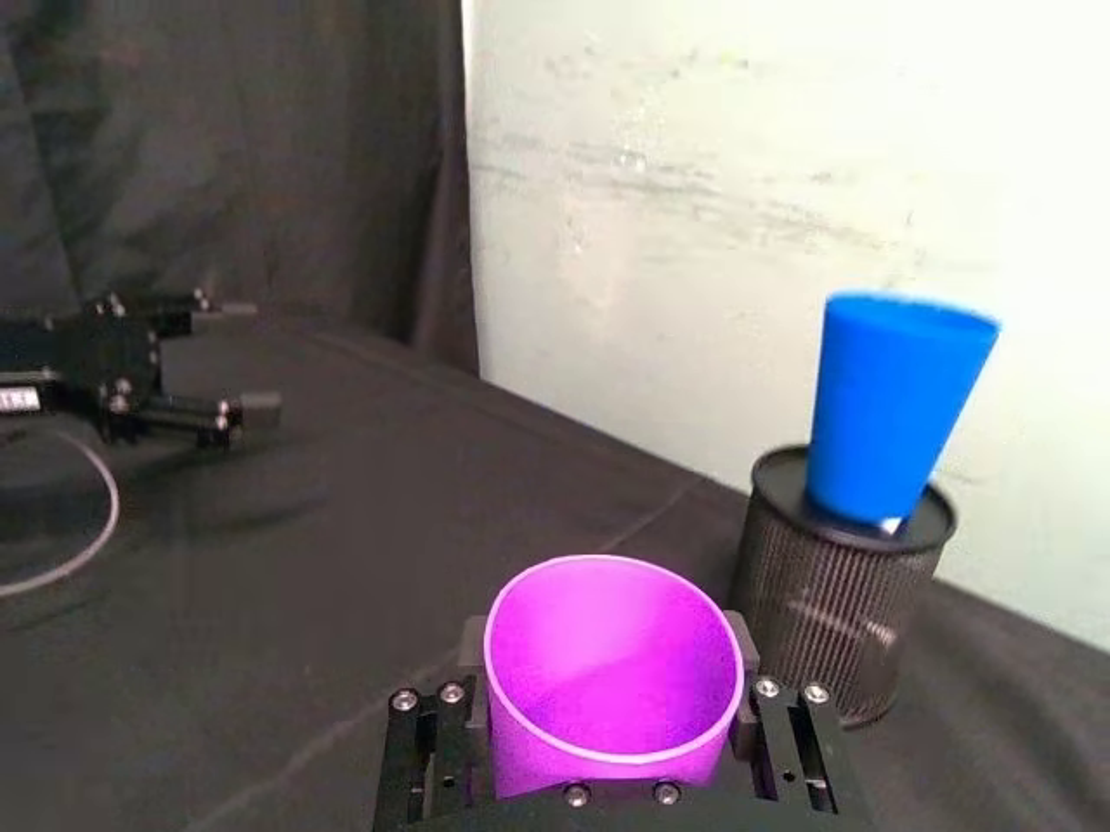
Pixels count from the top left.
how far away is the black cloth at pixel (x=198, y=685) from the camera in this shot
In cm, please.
29.3 cm
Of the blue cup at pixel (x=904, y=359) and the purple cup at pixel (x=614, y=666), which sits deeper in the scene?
the blue cup
